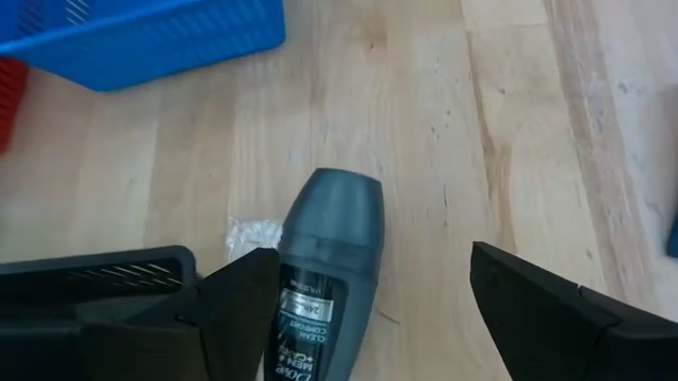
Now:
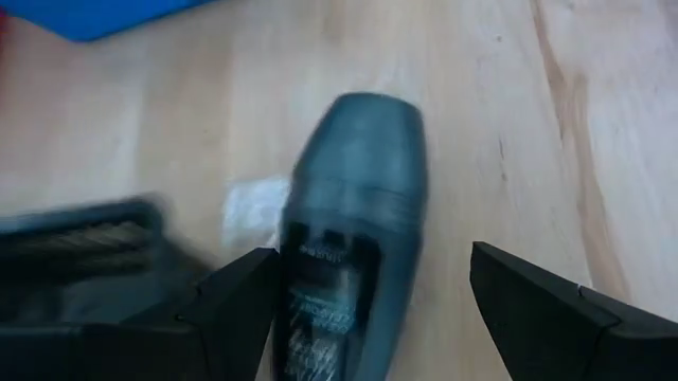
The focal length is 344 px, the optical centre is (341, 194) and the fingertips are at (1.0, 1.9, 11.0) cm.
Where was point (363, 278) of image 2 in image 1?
[335, 306]
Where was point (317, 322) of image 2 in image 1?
[302, 334]
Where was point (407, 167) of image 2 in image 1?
[367, 228]
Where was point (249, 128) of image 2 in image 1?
[248, 175]
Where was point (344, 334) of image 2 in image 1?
[320, 346]
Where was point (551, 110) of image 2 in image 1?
[483, 172]
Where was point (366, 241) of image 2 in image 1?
[336, 281]
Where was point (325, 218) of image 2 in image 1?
[307, 263]
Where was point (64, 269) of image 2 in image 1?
[96, 289]
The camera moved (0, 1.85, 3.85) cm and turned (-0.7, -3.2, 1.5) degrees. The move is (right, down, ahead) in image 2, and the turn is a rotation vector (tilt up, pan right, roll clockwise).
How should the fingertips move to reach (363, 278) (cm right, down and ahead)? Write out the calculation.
Match in image 1: (335, 306)
Lens distortion: small
Corrected for the turn = (335, 306) rotated by (0.7, 3.2, -1.5) degrees = (357, 301)
Shift in y = 301 - 278 = 23 px
Pixels from centre = 301 - 194 = 107 px
Depth = (focal length * move down - pixels from centre * move ahead) / shift = (344 * 1.85 - 107 * 3.85) / 23 = (636.4 - 411.95) / 23 = 224.45 / 23 = 9.8 cm
Right of the camera = (x - centre x) * depth / focal length = (363 - 341) * 9.8 / 344 = 0.6 cm
Down from the camera = (y - centre y) * depth / focal length = (278 - 194) * 9.8 / 344 = 2.4 cm
From the fingertips = (right, down, depth) - fingertips = (0.6, 2.4, 9.8) - (1.0, 1.9, 11.0) = (-0.4, 0.5, -1.2) cm
Between the fingers? yes
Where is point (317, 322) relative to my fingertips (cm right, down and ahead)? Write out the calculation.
Match in image 1: (302, 334)
Lens distortion: small
Corrected for the turn = (302, 334) rotated by (0.7, 3.2, -1.5) degrees = (325, 329)
Shift in x = 325 - 317 = 8 px, too small to triangulate
Estimated depth ≈ 9.7 cm
Right of the camera = (x - centre x) * depth / focal length = (317 - 341) * 9.7 / 344 = -0.7 cm
Down from the camera = (y - centre y) * depth / focal length = (322 - 194) * 9.7 / 344 = 3.6 cm
From the fingertips = (right, down, depth) - fingertips = (-0.7, 3.6, 9.7) - (1.0, 1.9, 11.0) = (-1.7, 1.7, -1.3) cm
Between the fingers? maybe
